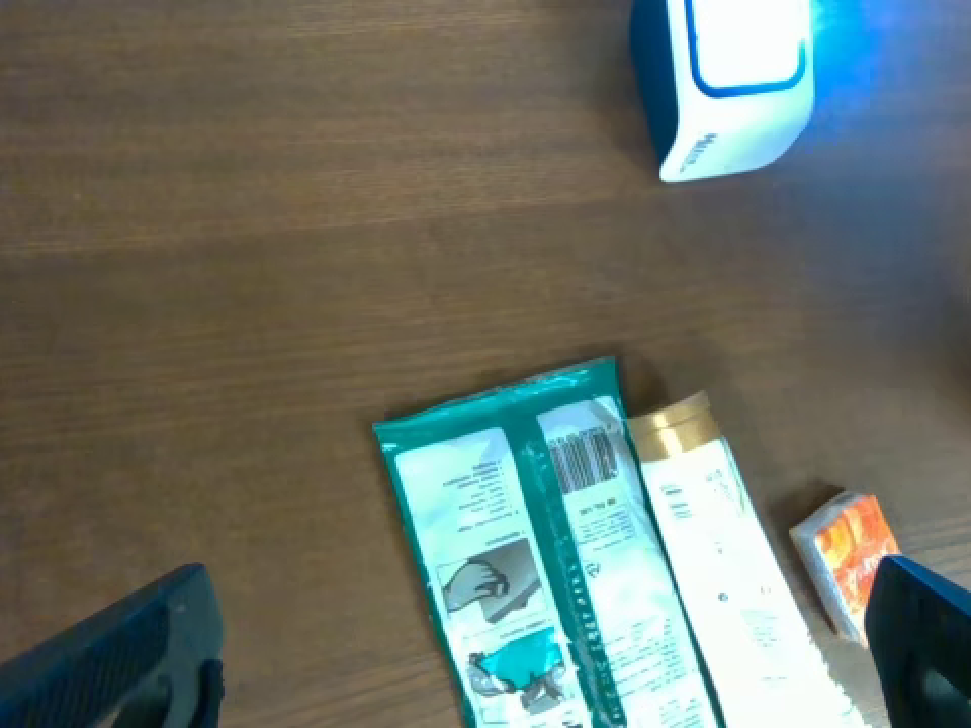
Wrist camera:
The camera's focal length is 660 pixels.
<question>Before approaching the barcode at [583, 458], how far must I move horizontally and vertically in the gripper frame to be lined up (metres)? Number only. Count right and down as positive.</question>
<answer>[0.019, 0.139]</answer>
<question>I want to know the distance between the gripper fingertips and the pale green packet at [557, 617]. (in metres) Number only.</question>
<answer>0.275</answer>
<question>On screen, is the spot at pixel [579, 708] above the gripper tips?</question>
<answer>no</answer>
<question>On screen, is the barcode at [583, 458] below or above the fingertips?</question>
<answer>above</answer>
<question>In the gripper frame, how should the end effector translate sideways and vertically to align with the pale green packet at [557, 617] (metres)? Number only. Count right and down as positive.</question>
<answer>[0.004, 0.203]</answer>
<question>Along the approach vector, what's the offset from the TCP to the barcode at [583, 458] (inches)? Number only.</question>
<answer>9.5</answer>
